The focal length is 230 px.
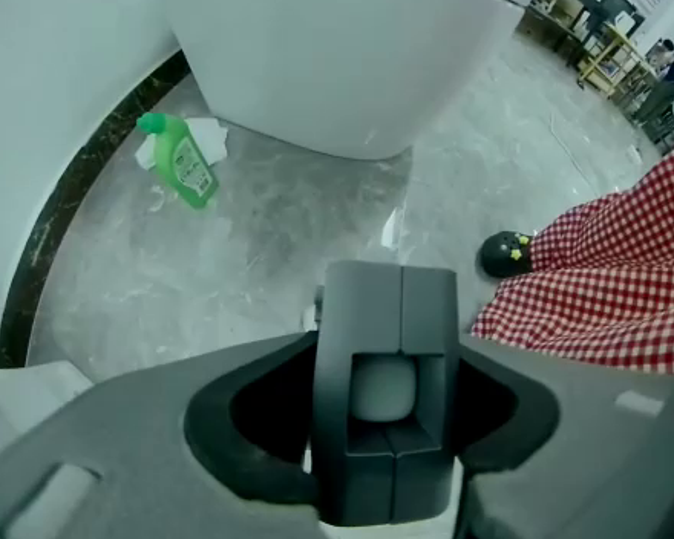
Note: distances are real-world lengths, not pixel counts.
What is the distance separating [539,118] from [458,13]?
968mm

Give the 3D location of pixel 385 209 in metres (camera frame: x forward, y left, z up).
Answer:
(0.495, -0.106, 0.134)

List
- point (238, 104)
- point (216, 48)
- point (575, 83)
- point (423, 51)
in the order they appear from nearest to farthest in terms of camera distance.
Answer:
point (423, 51) → point (216, 48) → point (238, 104) → point (575, 83)

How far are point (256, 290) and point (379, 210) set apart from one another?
0.986 ft

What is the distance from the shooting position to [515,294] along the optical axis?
0.372m

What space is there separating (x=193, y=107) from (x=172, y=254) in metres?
0.430

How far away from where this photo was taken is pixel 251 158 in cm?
49.4

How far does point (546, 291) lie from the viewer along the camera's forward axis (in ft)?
1.048

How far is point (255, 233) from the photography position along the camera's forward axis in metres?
0.462

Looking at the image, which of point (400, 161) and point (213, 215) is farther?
point (400, 161)

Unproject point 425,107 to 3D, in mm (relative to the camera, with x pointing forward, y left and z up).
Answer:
(336, -156, 294)

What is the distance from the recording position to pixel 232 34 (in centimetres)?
26.0

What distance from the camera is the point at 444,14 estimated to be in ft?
0.513

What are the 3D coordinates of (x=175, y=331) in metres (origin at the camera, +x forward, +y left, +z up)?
(0.414, 0.305, -0.126)

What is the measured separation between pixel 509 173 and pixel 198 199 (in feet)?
2.759

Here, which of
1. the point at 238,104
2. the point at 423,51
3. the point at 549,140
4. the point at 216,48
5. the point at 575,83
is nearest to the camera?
the point at 423,51

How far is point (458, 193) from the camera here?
0.521 meters

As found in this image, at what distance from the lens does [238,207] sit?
0.470 meters

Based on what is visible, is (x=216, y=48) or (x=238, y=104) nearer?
(x=216, y=48)

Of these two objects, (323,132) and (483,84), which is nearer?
(323,132)

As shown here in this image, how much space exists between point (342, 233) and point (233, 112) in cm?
40.0

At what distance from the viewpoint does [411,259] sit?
1.563ft

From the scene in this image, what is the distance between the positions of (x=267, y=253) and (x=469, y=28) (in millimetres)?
505
